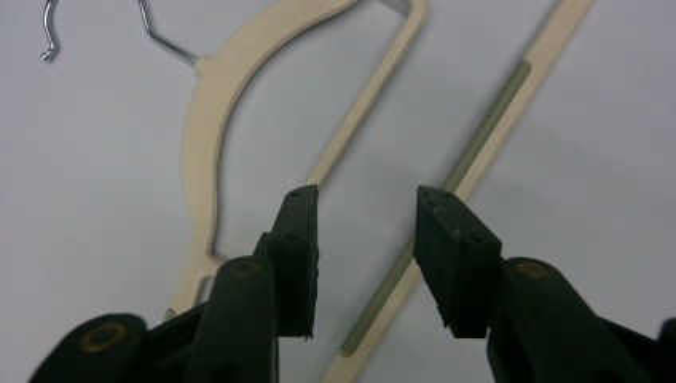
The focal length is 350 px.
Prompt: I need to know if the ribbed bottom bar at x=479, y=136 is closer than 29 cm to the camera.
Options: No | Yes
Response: Yes

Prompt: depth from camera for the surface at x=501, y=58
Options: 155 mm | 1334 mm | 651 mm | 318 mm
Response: 155 mm

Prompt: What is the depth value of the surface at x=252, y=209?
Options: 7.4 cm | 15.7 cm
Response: 15.7 cm

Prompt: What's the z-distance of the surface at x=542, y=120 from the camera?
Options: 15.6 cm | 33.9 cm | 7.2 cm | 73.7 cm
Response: 15.6 cm

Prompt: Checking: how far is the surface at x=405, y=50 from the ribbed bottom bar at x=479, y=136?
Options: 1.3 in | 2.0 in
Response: 2.0 in

